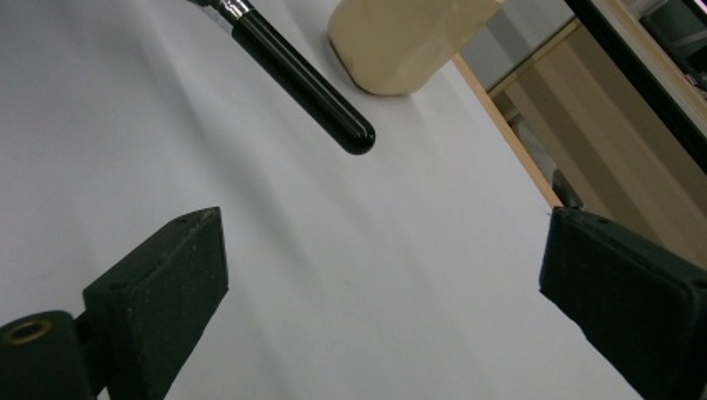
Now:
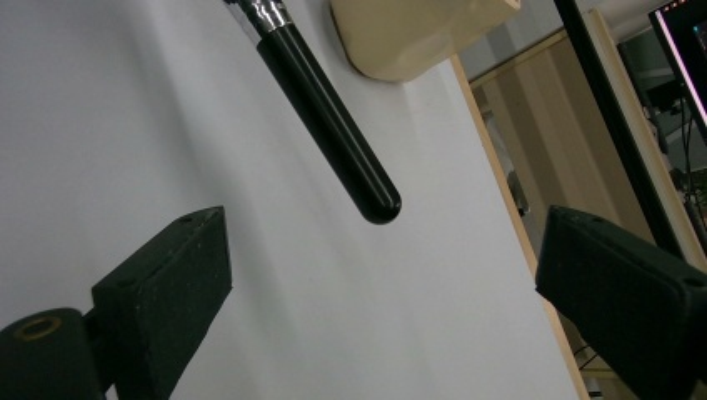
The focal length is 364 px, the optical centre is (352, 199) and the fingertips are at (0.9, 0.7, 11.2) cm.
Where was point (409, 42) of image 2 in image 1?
[405, 53]
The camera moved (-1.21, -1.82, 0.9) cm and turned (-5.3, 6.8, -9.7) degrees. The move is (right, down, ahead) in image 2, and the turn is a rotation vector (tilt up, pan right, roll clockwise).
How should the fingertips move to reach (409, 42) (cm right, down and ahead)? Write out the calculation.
Same point in image 1: (405, 53)
Lens distortion: small
With the camera's turn undone = (405, 53) rotated by (5.3, -6.8, 9.7) degrees = (390, 23)
Disparity in x = 390 - 409 = -19 px
Pixels from centre = 390 - 352 = 38 px
Depth = (focal length * move right - pixels from centre * move ahead) / disparity = (364 * (-1.21) - 38 * 0.9) / (-19) = (-440.44 - 34.2) / (-19) = -474.64 / (-19) = 25.0 cm
Right of the camera = (x - centre x) * depth / focal length = (409 - 352) * 25.0 / 364 = 3.9 cm
Down from the camera = (y - centre y) * depth / focal length = (42 - 199) * 25.0 / 364 = -10.8 cm
From the fingertips = (right, down, depth) - fingertips = (3.9, -10.8, 25.0) - (0.9, 0.7, 11.2) = (3.0, -11.5, 13.8) cm
Would closing now pinch that exact spot? no
